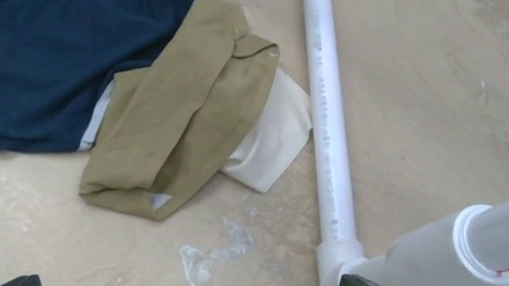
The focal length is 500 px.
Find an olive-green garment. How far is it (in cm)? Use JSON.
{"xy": [186, 102], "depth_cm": 38.2}
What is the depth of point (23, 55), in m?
0.42
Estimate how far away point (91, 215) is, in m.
0.37
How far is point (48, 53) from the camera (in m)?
0.42
